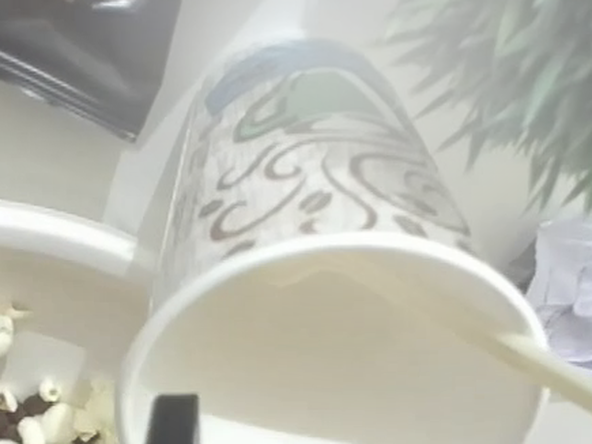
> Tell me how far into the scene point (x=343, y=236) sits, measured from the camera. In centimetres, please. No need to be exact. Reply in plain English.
It's roughly 18 cm from the lens.
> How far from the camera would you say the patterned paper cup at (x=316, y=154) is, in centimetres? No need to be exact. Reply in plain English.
The depth is 21 cm.
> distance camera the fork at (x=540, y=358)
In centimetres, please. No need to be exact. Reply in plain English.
Maybe 19 cm.
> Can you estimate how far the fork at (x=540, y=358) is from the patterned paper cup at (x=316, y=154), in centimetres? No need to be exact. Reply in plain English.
About 6 cm.
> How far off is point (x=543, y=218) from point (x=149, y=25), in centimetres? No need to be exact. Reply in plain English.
About 14 cm.
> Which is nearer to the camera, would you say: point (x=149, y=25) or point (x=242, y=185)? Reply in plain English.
Point (x=242, y=185) is closest.
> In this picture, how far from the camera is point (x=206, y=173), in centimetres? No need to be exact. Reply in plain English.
That's 22 cm.
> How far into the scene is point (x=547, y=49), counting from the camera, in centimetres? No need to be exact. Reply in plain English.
16 cm, roughly.
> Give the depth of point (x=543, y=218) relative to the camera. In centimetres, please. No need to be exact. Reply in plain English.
It's about 32 cm away.
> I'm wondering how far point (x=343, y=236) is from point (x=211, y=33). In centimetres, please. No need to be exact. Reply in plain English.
11 cm
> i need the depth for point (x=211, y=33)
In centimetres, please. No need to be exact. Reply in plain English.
It's about 27 cm away.
